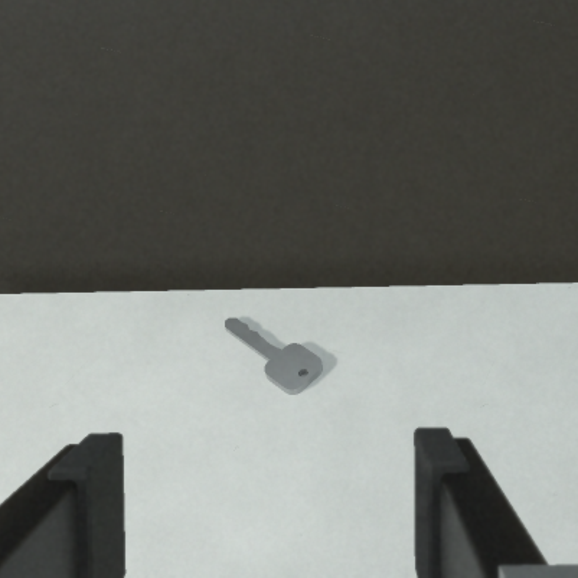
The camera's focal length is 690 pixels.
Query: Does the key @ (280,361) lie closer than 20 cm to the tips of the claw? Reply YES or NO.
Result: YES
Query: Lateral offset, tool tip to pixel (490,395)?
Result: To line the gripper up with pixel (490,395), it needs to move 7.2 cm to the right.
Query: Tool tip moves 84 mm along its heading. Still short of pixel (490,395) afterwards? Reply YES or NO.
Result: YES
